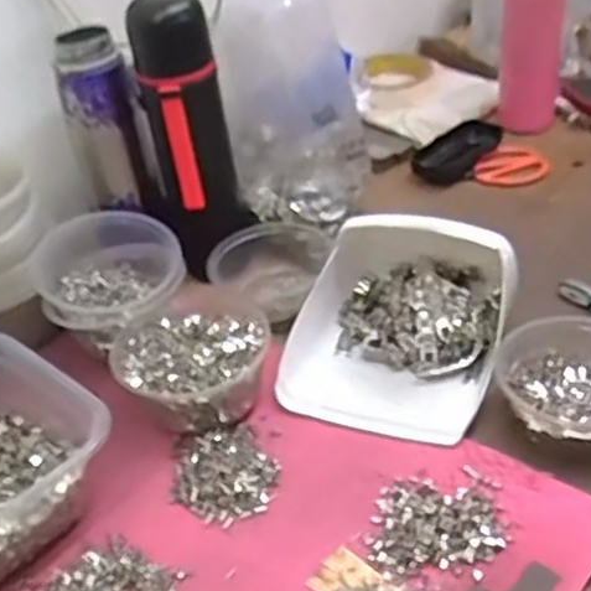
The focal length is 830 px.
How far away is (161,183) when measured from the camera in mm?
750

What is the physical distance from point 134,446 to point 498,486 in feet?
0.83

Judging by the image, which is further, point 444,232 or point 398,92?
point 398,92

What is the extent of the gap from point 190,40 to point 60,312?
0.770 ft

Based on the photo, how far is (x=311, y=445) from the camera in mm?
586

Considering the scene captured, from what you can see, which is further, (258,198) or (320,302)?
(258,198)

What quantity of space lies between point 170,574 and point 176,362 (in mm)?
150

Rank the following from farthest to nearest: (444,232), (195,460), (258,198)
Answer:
(258,198) > (444,232) > (195,460)

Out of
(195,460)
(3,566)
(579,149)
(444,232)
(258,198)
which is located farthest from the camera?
(579,149)

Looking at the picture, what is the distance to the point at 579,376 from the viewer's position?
0.59 metres

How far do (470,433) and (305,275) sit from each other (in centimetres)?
22.3

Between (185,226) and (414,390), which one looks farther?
(185,226)

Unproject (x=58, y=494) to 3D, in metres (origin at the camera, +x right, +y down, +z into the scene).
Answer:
(-0.151, 0.127, 0.525)

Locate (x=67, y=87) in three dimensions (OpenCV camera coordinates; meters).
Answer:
(-0.188, -0.171, 0.695)

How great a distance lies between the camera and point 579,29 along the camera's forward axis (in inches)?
40.57

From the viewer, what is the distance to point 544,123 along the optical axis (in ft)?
3.03

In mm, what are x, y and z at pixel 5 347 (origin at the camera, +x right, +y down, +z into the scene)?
(-205, 37, 586)

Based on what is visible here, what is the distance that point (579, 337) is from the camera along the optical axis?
23.47 inches

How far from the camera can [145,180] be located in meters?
0.75

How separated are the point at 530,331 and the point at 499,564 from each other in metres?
0.18

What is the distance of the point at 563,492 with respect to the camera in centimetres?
53.1

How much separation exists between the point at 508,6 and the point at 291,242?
38.7cm

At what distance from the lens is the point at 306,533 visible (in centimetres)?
53.0
